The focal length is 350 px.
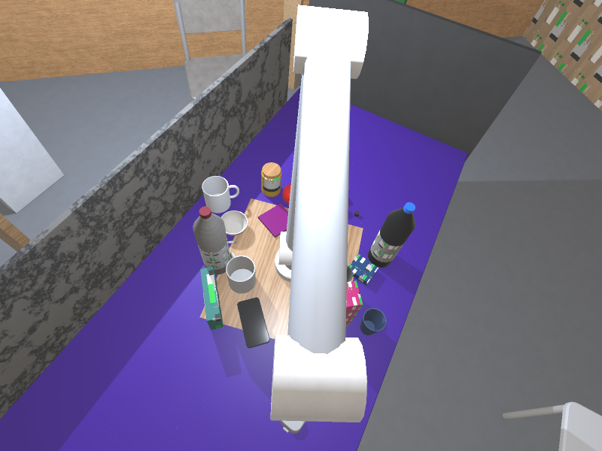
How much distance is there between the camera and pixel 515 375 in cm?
188.7

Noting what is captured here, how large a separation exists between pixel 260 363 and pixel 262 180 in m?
0.629

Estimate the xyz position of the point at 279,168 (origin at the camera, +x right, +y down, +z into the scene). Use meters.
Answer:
(-0.078, -0.207, 1.279)

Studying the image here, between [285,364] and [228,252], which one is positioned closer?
[285,364]

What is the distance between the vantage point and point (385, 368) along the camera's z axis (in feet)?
3.474

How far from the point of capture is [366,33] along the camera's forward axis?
558 mm

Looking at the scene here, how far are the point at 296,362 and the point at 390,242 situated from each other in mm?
734

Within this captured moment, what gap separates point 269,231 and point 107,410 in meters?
0.706

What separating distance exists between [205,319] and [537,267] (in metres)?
2.166

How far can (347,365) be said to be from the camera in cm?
43.3

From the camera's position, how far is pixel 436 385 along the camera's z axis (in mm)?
1824

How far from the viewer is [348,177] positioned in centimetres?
52.7

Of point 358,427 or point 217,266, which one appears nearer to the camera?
point 358,427

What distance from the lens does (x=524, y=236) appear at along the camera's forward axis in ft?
7.831

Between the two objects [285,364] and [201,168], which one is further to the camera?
[201,168]

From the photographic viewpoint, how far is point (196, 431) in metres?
0.930

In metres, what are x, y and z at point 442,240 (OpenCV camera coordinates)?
(0.933, 0.096, 2.311)
